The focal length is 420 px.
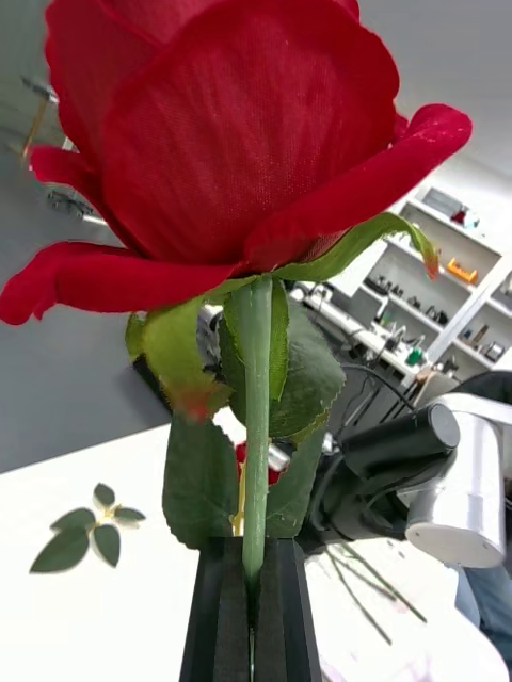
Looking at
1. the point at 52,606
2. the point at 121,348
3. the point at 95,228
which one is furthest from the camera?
the point at 95,228

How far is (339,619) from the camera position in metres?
0.623

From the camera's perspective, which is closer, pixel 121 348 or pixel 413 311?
pixel 121 348

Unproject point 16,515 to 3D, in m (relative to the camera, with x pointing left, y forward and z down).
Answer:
(0.290, 0.506, 0.213)

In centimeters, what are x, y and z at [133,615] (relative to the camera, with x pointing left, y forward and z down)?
(13.9, 47.9, 31.8)

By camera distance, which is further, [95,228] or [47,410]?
[95,228]

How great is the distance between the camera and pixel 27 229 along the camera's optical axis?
10.435 feet

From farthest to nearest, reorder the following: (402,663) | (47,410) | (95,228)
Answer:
(95,228) → (47,410) → (402,663)

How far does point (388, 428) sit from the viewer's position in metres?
0.334

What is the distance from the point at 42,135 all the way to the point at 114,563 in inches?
233.60

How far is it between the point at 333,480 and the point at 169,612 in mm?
302

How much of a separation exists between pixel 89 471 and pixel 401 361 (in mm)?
2288

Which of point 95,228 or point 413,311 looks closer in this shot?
point 95,228

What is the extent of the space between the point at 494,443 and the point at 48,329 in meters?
2.322

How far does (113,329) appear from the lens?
2.608 metres

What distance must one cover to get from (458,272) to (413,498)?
17.498 feet

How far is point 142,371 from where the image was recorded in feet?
7.678

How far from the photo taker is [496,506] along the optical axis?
272 millimetres

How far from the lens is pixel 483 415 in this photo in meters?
0.326

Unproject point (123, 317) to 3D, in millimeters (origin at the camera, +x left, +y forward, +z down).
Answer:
(878, 2814, -163)

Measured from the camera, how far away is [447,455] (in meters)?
0.306

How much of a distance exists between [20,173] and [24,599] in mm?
4817

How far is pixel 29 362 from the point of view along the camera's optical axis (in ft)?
6.383
